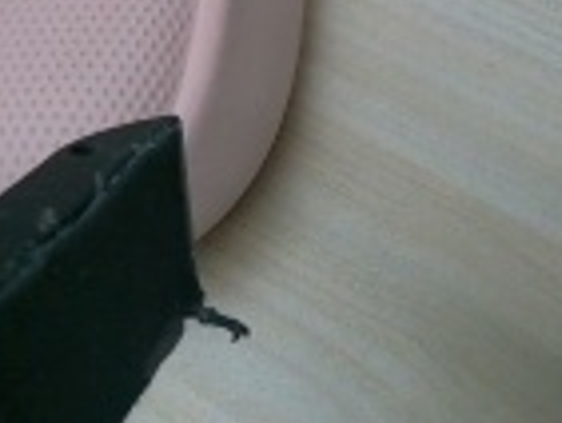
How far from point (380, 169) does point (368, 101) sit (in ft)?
0.046

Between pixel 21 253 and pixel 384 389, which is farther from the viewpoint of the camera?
pixel 384 389

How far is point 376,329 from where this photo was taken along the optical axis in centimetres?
15.9

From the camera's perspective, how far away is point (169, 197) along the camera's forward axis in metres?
0.092

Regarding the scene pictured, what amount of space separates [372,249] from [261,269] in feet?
0.070

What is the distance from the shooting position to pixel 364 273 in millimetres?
162

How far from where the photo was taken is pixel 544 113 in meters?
0.155

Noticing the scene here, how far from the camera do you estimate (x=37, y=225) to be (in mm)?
77

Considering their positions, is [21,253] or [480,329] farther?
[480,329]

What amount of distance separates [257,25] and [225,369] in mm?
62

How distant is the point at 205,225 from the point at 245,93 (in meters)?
0.024

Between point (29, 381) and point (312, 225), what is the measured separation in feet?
0.318

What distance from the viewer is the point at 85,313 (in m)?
0.080

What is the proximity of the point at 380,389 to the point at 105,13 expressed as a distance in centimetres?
8.0

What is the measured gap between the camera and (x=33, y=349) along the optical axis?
7.4 cm

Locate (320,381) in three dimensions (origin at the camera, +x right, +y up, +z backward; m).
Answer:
(0.008, -0.030, -0.160)

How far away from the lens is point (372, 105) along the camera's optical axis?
6.60 inches

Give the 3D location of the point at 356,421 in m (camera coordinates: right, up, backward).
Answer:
(0.014, -0.036, -0.157)

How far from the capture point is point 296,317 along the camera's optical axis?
16.4cm

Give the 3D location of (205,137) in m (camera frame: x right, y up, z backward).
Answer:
(-0.012, 0.013, -0.152)
